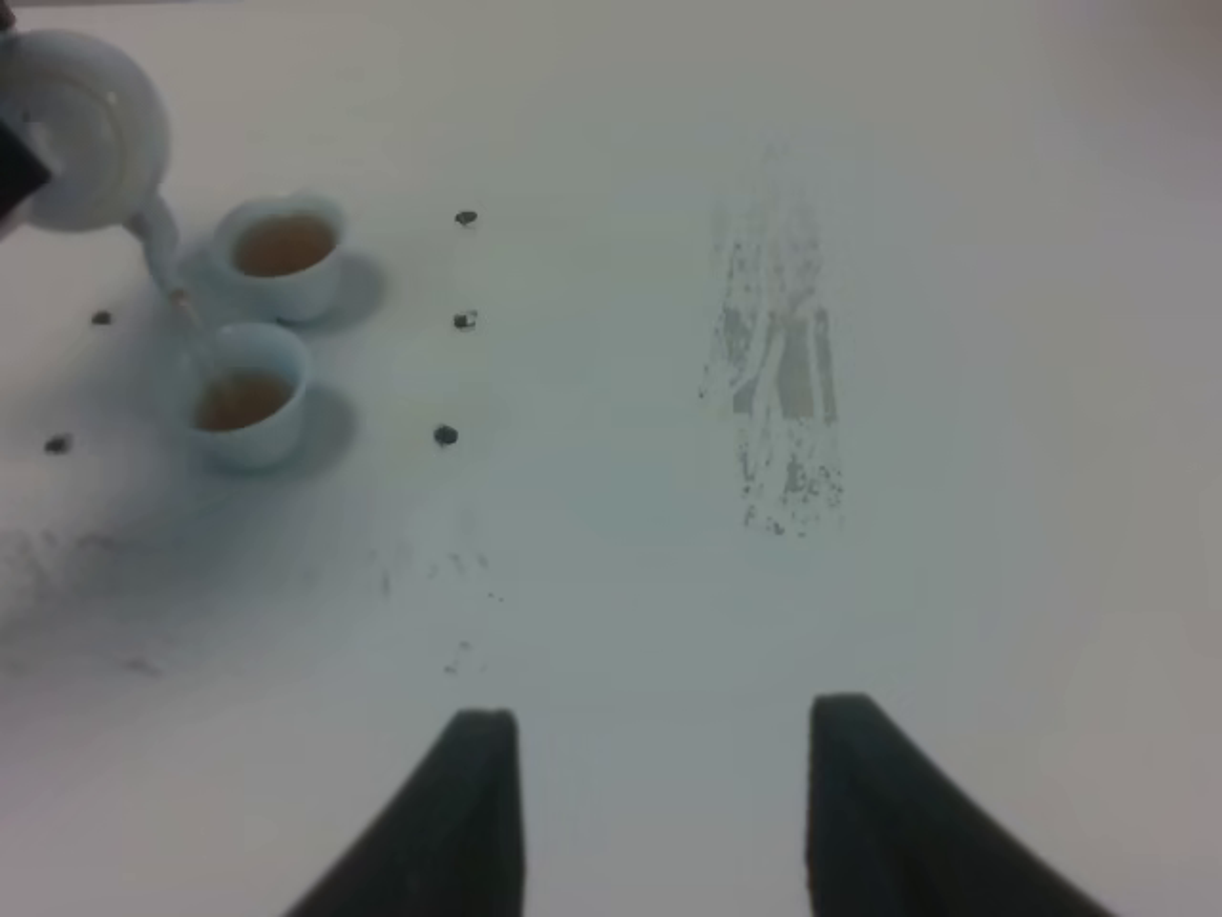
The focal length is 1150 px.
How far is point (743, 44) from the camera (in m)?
0.657
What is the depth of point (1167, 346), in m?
0.497
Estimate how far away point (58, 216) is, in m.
0.394
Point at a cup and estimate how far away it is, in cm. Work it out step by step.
Location: (277, 253)
Opposite edges: (212, 251), (339, 261)
Size in pixels = sqrt((339 - 212)**2 + (261 - 251)**2) = 127 px
Real size ~ 5.4 cm
Distance from the camera = focal length * real size / size in pixels = 1150 * 5.4 / 127 = 48.9 cm
